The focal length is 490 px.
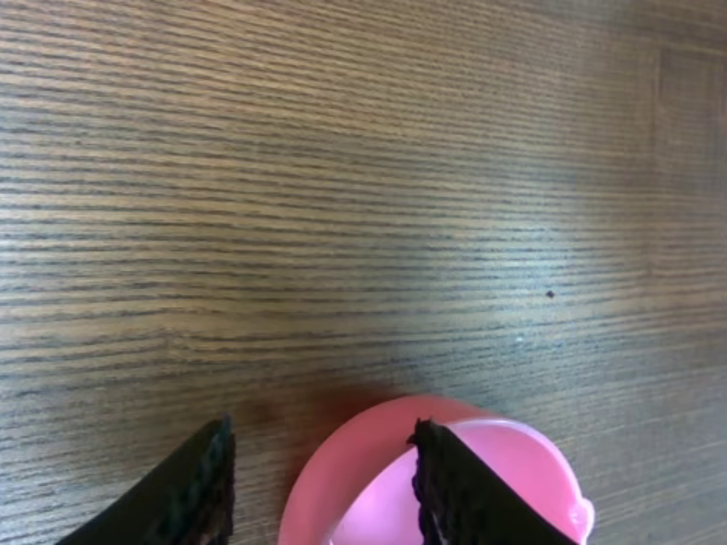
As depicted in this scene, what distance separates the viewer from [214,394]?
116 mm

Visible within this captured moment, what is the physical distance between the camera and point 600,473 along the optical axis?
0.571ft

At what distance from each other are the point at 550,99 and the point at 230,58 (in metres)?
0.10

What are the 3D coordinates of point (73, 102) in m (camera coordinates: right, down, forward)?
(-0.062, -0.036, 0.101)

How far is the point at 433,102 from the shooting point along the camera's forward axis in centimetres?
13.9

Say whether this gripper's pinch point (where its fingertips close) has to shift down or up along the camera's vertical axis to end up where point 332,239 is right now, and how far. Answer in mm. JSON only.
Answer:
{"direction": "up", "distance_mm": 42}

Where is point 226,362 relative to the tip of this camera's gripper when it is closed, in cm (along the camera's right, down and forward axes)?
(-2.6, -1.2, 2.2)

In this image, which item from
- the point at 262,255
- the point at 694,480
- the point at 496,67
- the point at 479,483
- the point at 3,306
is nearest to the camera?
the point at 479,483

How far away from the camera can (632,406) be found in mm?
179

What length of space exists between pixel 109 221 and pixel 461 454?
8.6cm

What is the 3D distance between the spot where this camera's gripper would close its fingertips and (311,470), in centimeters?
3.3

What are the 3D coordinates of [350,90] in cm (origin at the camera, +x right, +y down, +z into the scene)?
(-0.4, -4.8, 12.8)

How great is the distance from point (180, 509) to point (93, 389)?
53 millimetres

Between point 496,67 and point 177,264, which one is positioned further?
point 496,67

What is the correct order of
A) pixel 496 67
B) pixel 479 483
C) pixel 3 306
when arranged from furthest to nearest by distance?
pixel 496 67
pixel 3 306
pixel 479 483

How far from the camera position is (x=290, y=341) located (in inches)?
4.86

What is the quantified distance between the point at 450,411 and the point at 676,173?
0.427 ft

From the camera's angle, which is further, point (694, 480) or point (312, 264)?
point (694, 480)

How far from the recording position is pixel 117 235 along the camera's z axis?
10.5 centimetres

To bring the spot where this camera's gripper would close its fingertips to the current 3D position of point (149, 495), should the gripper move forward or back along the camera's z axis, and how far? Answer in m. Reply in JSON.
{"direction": "back", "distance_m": 0.032}

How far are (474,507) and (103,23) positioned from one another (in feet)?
0.38

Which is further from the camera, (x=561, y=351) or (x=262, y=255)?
(x=561, y=351)

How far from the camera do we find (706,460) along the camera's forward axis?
0.654 feet

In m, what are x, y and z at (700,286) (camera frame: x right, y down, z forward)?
(0.128, 0.005, 0.193)

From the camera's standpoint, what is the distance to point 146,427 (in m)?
0.11

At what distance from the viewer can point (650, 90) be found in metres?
0.18
